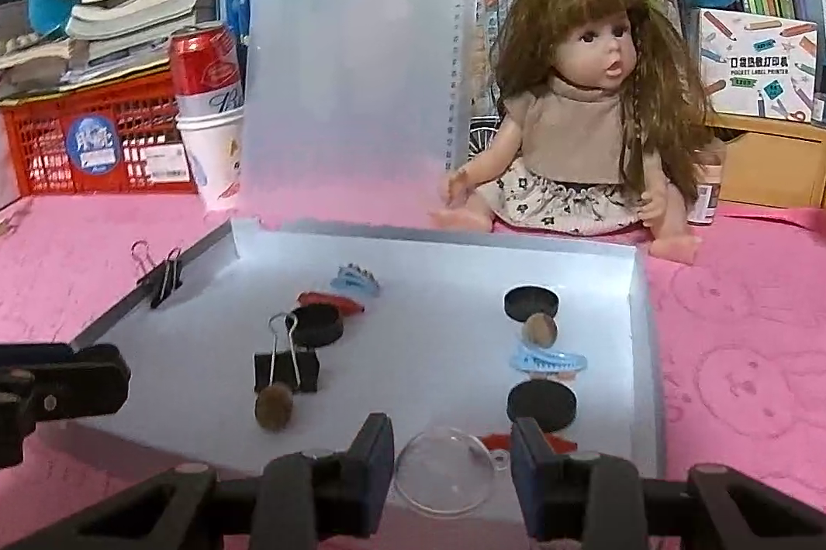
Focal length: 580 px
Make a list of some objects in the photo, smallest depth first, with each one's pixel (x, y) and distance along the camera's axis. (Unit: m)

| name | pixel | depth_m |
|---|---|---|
| black round disc | [552, 404] | 0.269 |
| black binder clip | [300, 372] | 0.287 |
| blue hair clip | [528, 359] | 0.302 |
| brown nut | [540, 330] | 0.314 |
| black round disc | [318, 325] | 0.326 |
| black binder clip | [161, 280] | 0.341 |
| black round disc | [520, 302] | 0.353 |
| blue hair clip | [350, 280] | 0.371 |
| red soda can | [205, 70] | 0.467 |
| white paper cup | [212, 143] | 0.506 |

